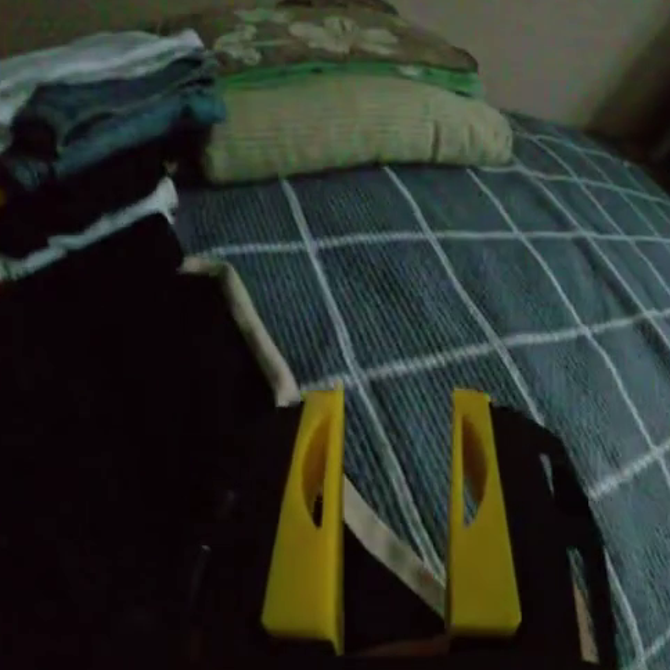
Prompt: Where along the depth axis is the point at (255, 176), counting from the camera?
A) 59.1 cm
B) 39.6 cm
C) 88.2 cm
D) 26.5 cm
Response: A)

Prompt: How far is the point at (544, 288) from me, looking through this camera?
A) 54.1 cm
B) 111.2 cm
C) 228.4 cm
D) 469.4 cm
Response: A)

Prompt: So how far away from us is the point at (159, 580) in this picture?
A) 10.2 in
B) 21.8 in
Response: A)

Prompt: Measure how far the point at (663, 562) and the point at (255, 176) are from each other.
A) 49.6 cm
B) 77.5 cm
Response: B)

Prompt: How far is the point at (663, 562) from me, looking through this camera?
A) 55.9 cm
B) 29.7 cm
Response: B)

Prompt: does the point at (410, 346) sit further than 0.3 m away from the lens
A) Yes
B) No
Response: A)

